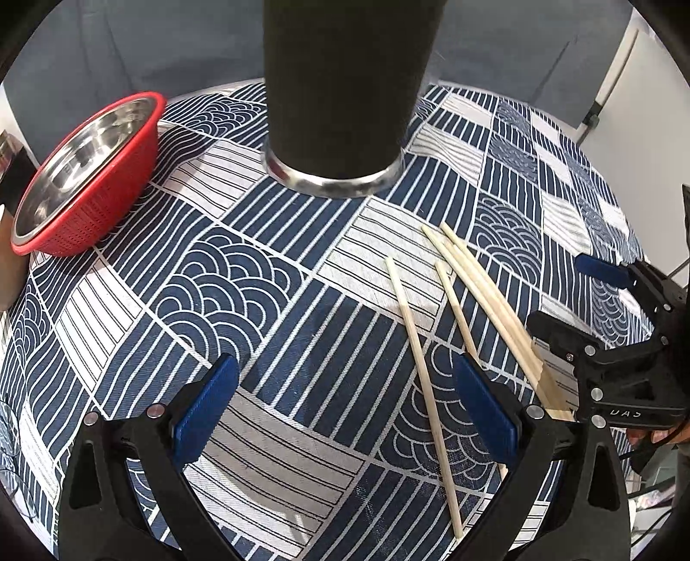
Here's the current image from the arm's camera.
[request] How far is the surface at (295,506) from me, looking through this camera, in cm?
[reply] 9.3 cm
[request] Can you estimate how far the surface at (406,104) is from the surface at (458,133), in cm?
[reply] 15.7 cm
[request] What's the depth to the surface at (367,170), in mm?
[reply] 171 mm
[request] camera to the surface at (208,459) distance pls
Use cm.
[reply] 9.8 cm
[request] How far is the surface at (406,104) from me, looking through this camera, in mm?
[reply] 134 mm
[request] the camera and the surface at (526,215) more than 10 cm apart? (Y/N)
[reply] Y
